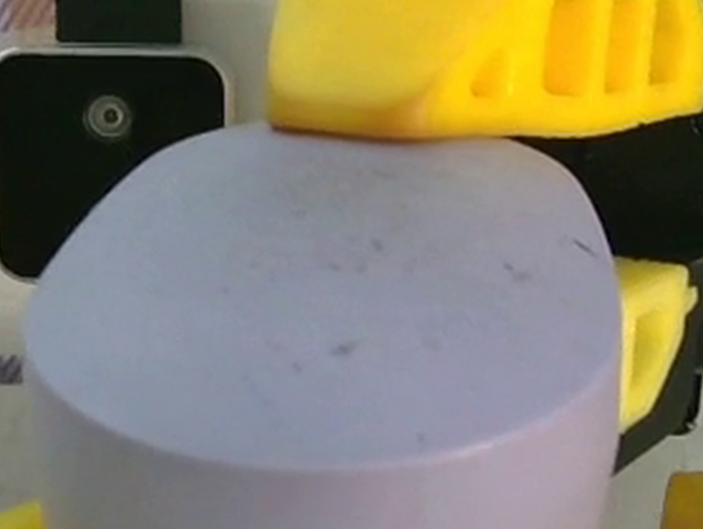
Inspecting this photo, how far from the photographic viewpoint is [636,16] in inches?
4.26

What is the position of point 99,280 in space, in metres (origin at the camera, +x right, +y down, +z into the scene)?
(-0.016, 0.001, 0.064)

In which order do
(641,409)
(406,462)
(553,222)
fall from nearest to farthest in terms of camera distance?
(406,462), (553,222), (641,409)

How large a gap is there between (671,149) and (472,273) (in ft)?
0.305

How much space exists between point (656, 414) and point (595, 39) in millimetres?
56

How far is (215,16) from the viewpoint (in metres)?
0.187

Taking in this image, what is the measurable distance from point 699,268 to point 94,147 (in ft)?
0.334

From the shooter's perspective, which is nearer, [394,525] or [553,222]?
[394,525]

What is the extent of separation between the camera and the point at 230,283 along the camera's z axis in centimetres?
6.3

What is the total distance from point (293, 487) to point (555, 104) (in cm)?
6.1

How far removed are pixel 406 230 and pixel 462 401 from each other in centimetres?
1.8

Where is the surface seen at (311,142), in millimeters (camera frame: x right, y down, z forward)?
(-3, -10, 84)

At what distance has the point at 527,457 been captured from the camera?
2.12 inches

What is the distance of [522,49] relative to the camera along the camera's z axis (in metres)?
0.093

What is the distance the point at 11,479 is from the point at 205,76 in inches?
20.79

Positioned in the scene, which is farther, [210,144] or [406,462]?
[210,144]

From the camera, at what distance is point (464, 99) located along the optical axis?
0.088 meters

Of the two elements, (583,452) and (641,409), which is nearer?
(583,452)

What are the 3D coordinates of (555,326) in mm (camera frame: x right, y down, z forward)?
(13, 4, 61)

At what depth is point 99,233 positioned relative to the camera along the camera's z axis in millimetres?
70

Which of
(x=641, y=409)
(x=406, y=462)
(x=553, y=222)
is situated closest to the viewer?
(x=406, y=462)

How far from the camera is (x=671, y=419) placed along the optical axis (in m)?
0.138

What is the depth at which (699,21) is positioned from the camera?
0.396 feet
